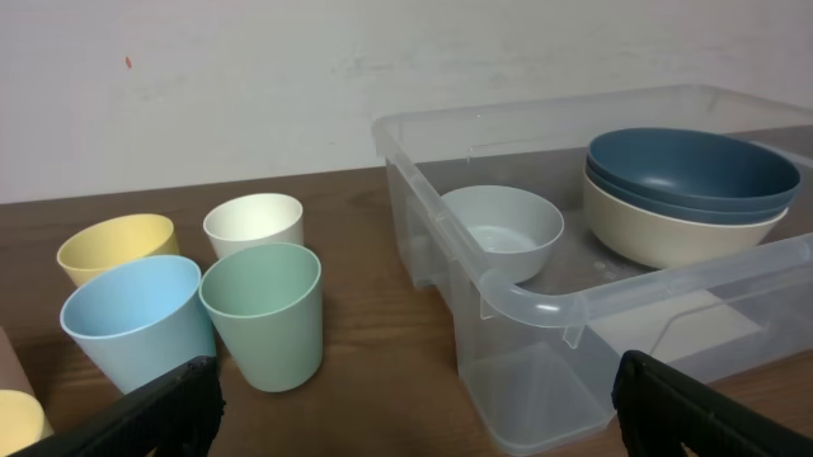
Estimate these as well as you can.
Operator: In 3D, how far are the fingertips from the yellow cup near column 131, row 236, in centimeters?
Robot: 33.2 cm
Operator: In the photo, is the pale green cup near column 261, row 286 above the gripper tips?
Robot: Yes
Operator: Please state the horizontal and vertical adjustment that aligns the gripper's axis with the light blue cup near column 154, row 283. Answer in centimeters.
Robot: Left 18.0 cm, then down 9.0 cm
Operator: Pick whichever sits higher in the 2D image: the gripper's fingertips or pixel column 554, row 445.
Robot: The gripper's fingertips
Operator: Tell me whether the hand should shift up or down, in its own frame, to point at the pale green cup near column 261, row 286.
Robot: Down
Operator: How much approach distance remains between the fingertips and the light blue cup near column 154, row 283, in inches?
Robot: 6.8 in
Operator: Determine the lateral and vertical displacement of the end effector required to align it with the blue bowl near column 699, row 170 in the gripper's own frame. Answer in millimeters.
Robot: Right 294 mm, then down 57 mm
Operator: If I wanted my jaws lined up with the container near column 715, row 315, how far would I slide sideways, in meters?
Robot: Right 0.164 m
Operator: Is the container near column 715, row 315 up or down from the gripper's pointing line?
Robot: Down
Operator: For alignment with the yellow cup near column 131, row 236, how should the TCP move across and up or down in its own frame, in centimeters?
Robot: Left 22.8 cm, then down 8.1 cm
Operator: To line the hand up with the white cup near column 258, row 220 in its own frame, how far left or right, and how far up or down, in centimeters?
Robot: Left 13.3 cm, then down 8.1 cm
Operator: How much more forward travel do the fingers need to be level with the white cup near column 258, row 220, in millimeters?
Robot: 260 mm
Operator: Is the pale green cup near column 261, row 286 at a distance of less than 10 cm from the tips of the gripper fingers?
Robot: No
